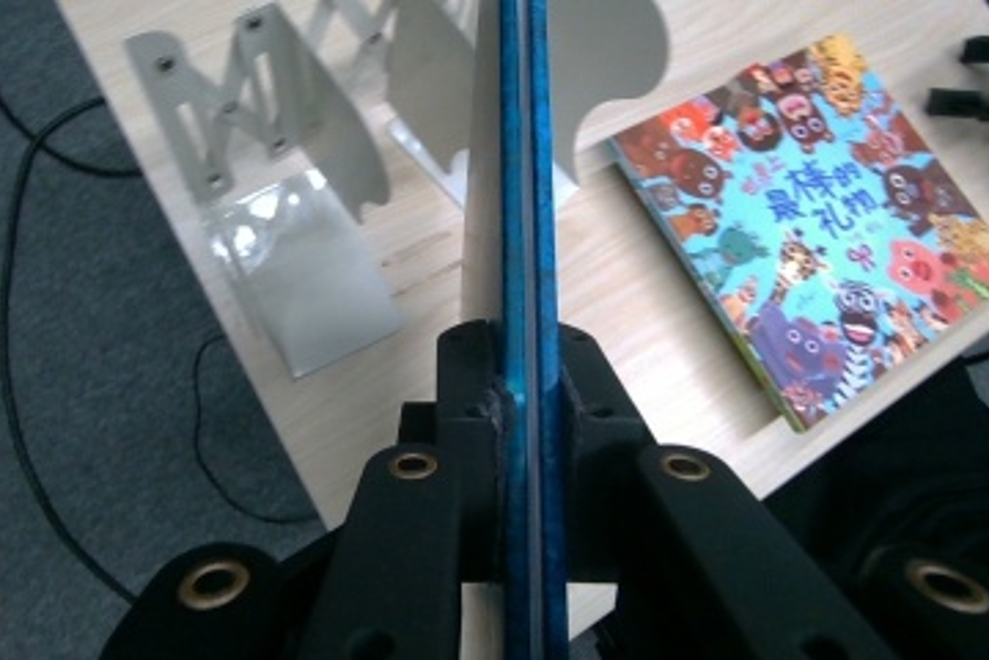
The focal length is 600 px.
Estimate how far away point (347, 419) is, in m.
0.404
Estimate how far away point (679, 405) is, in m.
0.448
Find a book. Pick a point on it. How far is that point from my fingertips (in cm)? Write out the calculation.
Where the fingertips would meet: pixel (509, 369), depth ≈ 11.4 cm
Book: pixel (842, 251), depth ≈ 46.3 cm
Ahead = object depth - fingertip depth = 46.3 - 11.4 = 34.9 cm
Right of the fingertips ≈ 29.0 cm
Down from the fingertips ≈ -6.9 cm
Distance = sqrt(ahead^2 + right^2 + down^2) = sqrt(34.9^2 + 29.0^2 + (-6.9)^2) = 45.9 cm
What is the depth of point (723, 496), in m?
0.067
